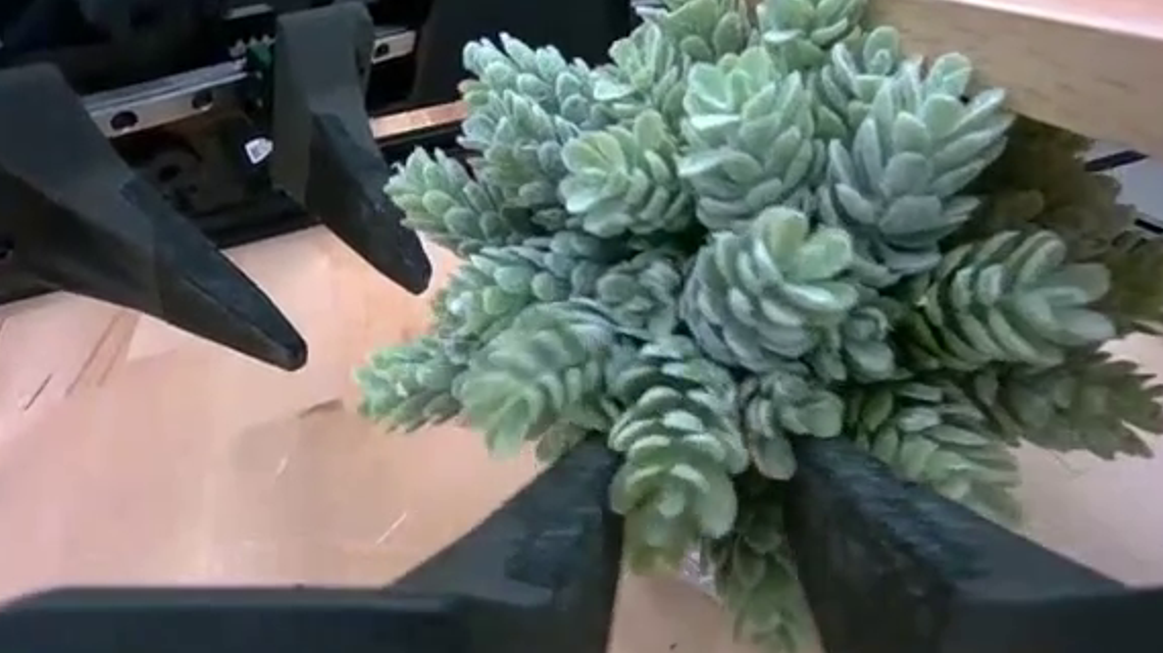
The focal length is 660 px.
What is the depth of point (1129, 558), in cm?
18.0
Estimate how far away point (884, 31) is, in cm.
9.7
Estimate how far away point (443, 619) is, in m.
0.034
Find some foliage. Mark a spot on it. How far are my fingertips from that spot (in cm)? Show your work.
Where the fingertips would meet: at (702, 441), depth ≈ 10.9 cm
Foliage: at (790, 252), depth ≈ 8.6 cm
Ahead = object depth - fingertip depth = 8.6 - 10.9 = -2.3 cm
Right of the fingertips ≈ 0.9 cm
Down from the fingertips ≈ -2.8 cm
Straight-line distance = sqrt(ahead^2 + right^2 + down^2) = sqrt((-2.3)^2 + 0.9^2 + (-2.8)^2) = 3.7 cm
